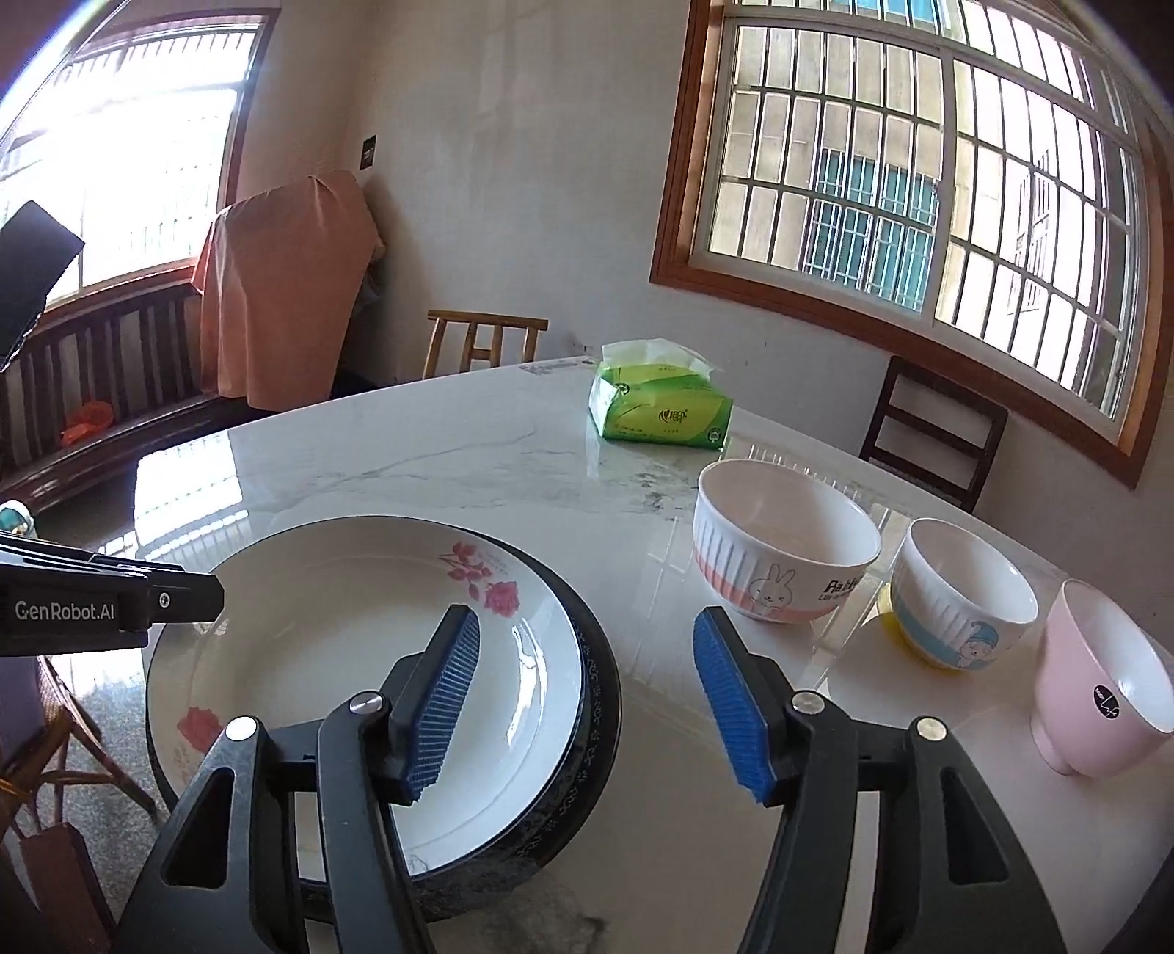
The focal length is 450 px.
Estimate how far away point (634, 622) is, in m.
0.230
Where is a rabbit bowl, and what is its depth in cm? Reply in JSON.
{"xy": [785, 565], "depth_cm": 19.5}
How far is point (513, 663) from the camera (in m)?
0.170
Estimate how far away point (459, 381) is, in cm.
55.7
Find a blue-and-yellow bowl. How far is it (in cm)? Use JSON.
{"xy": [962, 601], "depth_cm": 17.4}
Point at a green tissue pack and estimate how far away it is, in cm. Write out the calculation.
Location: (660, 410)
Edges: (656, 443), (666, 340)
Span in the image = √((666 - 656)² + (443 - 340)²) = 103 px
Actual span ≈ 10.6 cm
Depth = focal length · actual span / span in the image = 450 · 10.6 / 103 = 46.3 cm
